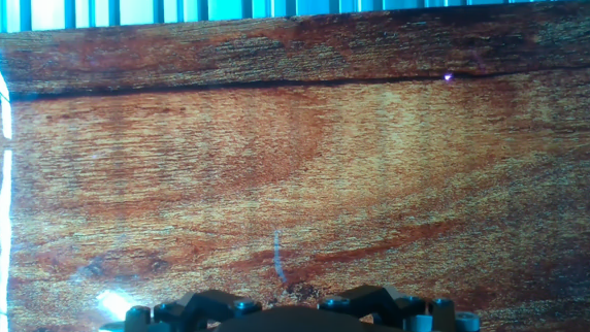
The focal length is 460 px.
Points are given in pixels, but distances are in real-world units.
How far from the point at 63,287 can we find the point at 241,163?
0.196 m

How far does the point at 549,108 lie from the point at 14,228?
49.9 cm

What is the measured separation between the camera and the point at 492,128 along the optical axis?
43.0cm

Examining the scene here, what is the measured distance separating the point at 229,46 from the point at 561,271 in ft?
1.213

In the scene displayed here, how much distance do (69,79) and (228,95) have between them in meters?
0.144

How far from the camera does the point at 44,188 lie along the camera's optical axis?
426 millimetres

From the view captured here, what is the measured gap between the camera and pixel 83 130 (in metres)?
0.426

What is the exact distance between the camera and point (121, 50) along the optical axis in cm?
42.6

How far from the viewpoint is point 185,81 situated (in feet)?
1.400

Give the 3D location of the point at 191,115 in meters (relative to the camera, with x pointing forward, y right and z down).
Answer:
(0.427, -0.095, -0.046)

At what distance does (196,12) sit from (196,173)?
0.484ft

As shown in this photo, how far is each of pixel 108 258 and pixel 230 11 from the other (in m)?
0.251

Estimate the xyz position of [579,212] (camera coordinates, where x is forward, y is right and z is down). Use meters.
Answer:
(0.432, 0.263, 0.043)

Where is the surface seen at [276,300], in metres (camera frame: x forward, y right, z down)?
(0.430, -0.017, 0.124)

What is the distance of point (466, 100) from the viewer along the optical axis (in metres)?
0.429

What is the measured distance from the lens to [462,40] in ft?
1.404

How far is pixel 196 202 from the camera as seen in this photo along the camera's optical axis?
16.85 inches

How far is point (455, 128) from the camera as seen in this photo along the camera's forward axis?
43.0 centimetres
